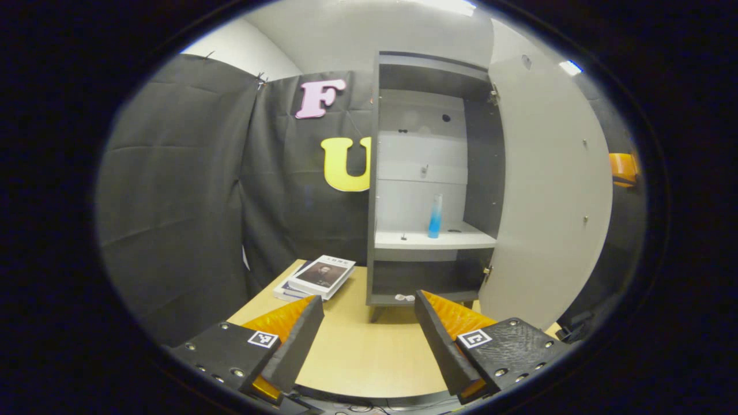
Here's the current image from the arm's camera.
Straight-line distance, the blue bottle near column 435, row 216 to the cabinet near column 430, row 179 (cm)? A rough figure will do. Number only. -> 7
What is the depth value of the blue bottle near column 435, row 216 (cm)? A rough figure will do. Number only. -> 14
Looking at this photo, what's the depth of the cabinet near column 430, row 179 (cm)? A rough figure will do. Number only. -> 19
